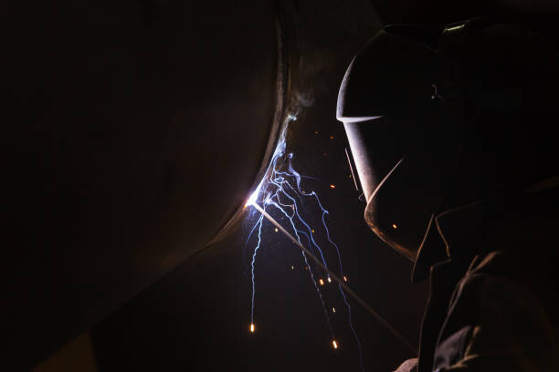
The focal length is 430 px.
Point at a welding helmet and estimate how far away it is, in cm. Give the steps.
Position in the image: (402, 130)
Edge pixels: (398, 26), (409, 258)
Apparent size = √((409 − 398)² + (258 − 26)²) = 232 px
True size ≈ 32.0 cm
Depth = focal length × true size ÷ apparent size = 430 × 32.0 ÷ 232 = 59.3 cm
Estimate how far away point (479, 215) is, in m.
0.536
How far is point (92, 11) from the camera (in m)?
0.351
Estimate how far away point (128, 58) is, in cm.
36.8
